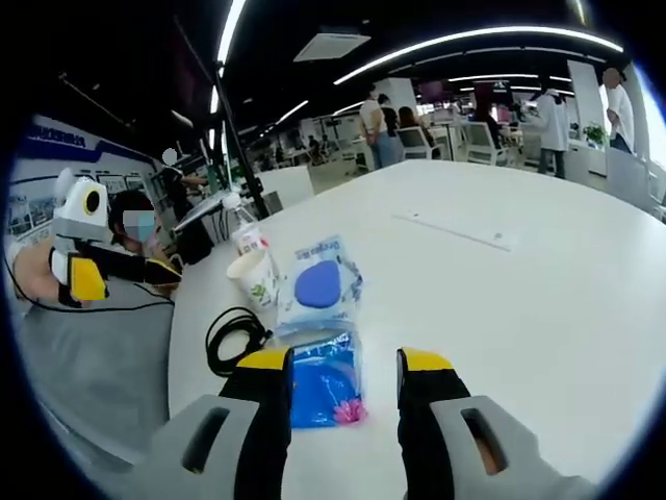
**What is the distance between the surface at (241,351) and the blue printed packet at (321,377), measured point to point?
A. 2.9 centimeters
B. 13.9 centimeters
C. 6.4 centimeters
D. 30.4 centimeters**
B

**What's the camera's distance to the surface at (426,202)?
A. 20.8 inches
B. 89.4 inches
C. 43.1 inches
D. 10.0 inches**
A

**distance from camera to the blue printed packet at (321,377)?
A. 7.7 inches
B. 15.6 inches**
A

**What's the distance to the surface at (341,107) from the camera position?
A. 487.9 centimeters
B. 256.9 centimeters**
A

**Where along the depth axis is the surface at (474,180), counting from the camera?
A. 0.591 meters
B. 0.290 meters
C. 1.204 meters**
A

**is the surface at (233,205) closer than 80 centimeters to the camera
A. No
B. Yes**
B

